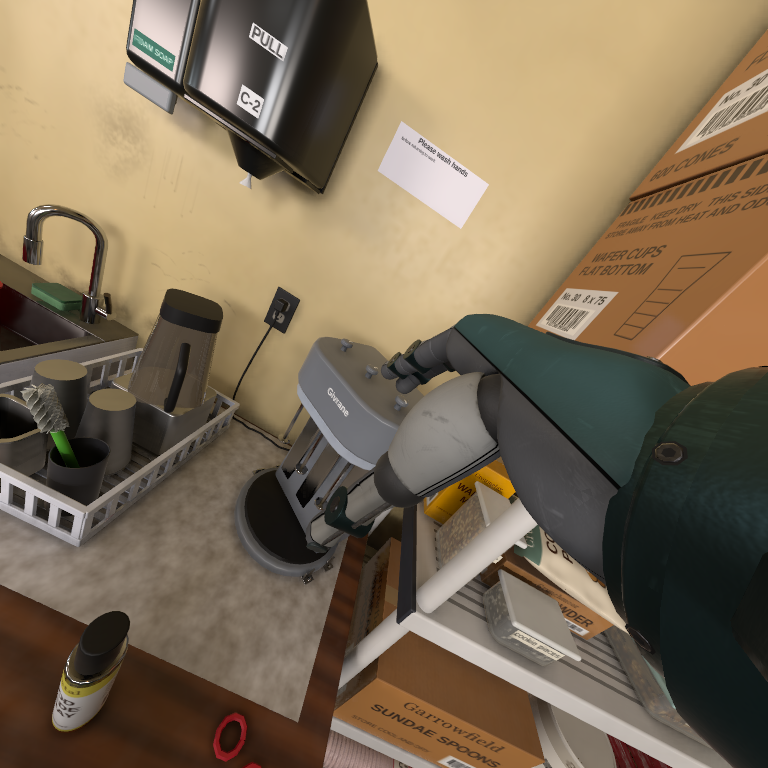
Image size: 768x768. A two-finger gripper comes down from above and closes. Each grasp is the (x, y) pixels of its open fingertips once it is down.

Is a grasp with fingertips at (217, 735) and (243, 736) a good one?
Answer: No

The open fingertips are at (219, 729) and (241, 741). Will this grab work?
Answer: No

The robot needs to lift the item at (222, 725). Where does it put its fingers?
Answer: [[209, 732], [250, 739]]

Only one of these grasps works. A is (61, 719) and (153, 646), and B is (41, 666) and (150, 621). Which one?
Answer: B

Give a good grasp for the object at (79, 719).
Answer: [[61, 657], [135, 643]]

